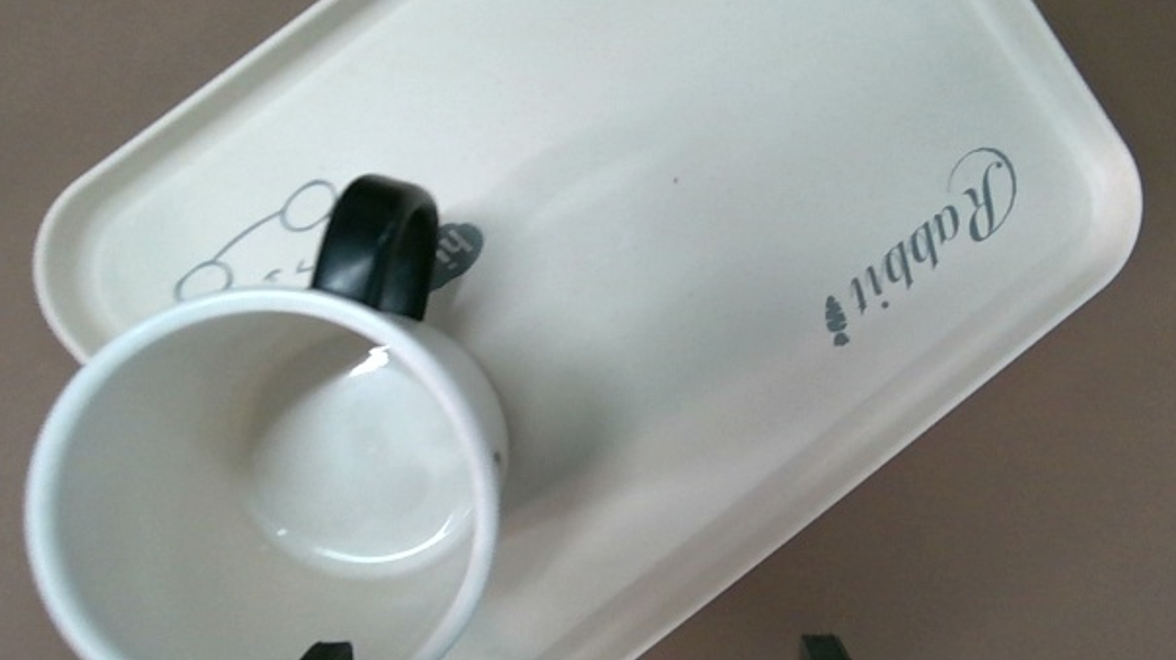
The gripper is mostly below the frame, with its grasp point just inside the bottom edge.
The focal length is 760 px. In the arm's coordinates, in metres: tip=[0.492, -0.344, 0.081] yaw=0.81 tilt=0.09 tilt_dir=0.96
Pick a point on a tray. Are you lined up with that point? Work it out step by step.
Tray: at (777, 129)
Going straight down, the gripper lands at: (575, 539)
Error right in the image ≈ 0.070 m
Error up in the image ≈ 0.134 m
Image right, in the arm's axes = (cos(yaw), sin(yaw)) = (cos(0.81), sin(0.81)) = (0.689, 0.724)
Image up, in the arm's axes = (-sin(yaw), cos(yaw)) = (-0.724, 0.689)
Move = error right × image right + error up × image up = 0.070 × (0.689, 0.724) + 0.134 × (-0.724, 0.689) = (-0.049, 0.143) m
Target = tip + move = (0.492, -0.344) + (-0.049, 0.143) = (0.443, -0.201) m
Distance to move = √((-0.049)² + 0.143²) = 0.151 m
Lined up (within 0.02 m)? 0.151 ≥ 0.02, so no
